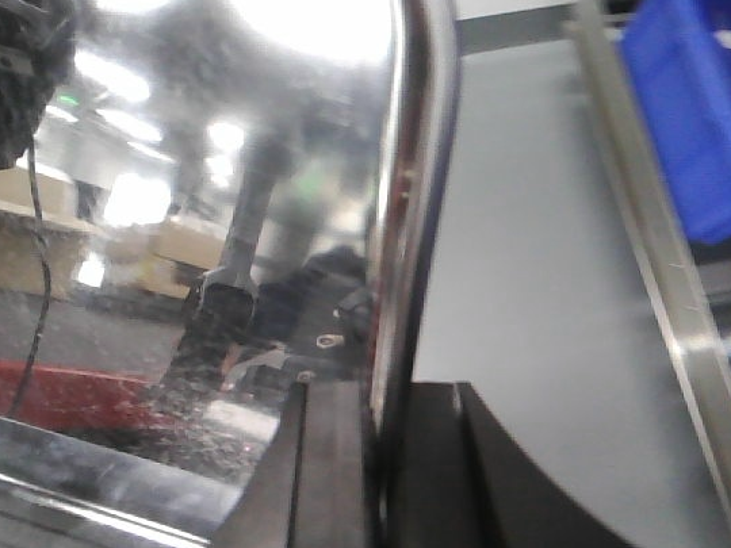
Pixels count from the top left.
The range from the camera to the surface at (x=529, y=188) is 121.6 cm.
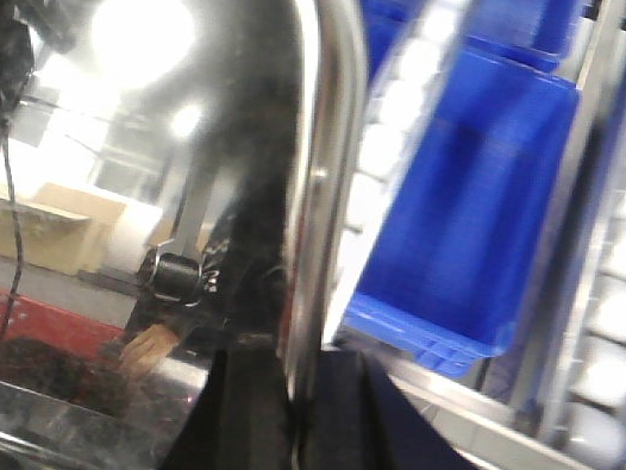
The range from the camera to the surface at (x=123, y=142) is 17.0 cm.
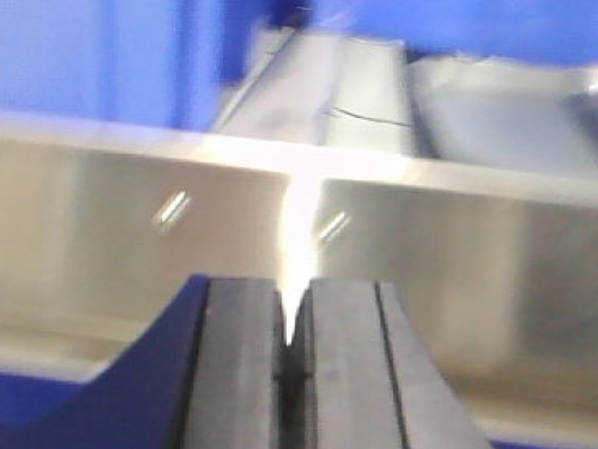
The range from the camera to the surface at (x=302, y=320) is 10.6 cm.
